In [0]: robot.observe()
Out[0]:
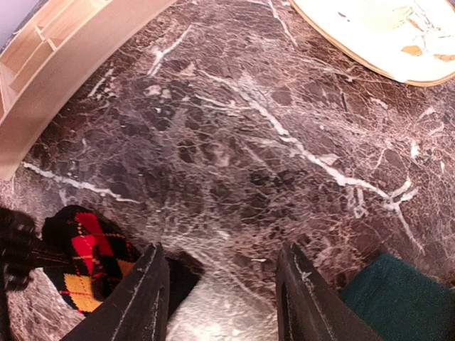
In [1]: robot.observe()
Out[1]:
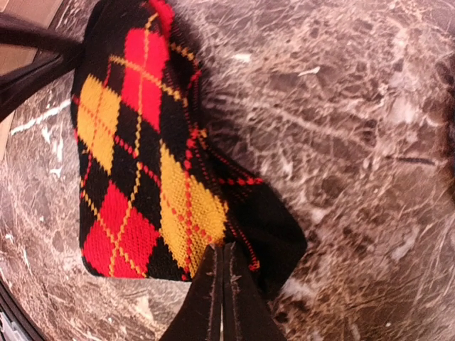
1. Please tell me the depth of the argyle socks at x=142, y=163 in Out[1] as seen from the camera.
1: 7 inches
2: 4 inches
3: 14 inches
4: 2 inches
2
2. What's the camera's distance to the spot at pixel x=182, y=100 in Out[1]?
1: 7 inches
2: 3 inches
2
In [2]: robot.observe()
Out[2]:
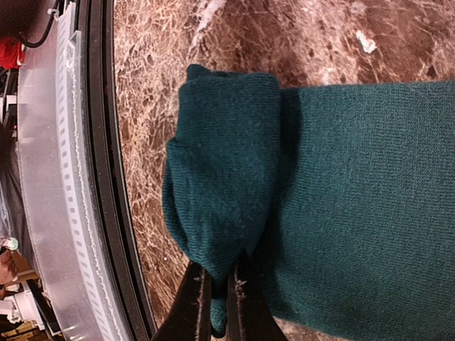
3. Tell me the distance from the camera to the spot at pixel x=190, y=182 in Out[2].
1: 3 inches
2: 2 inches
1
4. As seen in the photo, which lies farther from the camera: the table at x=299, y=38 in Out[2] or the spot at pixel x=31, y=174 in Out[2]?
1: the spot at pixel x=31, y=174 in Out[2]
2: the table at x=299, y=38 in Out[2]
1
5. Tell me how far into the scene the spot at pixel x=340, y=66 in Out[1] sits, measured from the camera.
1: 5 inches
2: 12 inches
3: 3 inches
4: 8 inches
3
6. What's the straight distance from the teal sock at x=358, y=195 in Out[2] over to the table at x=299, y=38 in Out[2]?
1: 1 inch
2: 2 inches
2
